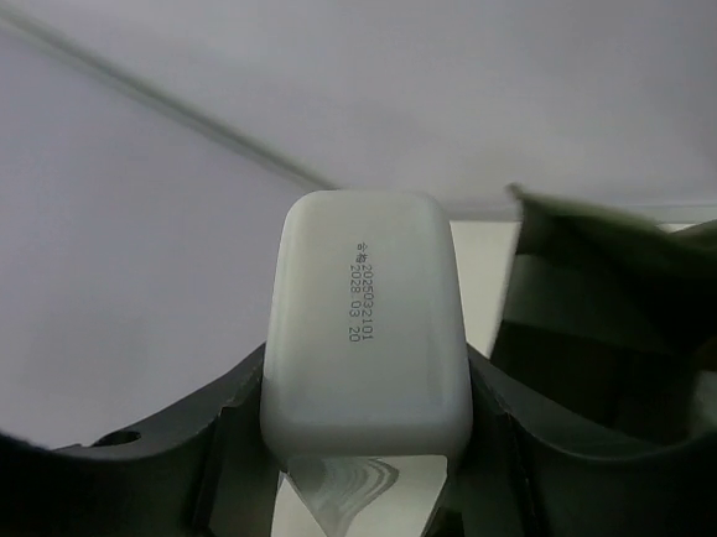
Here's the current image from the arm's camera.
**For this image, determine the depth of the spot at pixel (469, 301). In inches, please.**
Approximately 29.9 in.

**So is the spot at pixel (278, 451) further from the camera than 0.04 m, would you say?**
Yes.

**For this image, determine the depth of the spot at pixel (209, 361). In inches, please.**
Approximately 37.5 in.

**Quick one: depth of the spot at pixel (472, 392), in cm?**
Approximately 9.8 cm.

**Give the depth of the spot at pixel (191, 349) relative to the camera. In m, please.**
Approximately 0.934 m.

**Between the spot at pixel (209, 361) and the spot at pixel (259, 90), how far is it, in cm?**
Approximately 52.9 cm.

